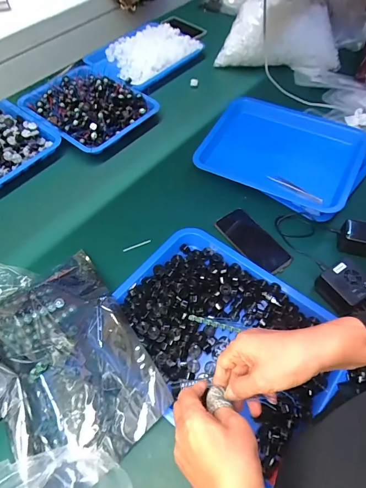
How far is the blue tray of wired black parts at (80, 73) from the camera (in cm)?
82.8
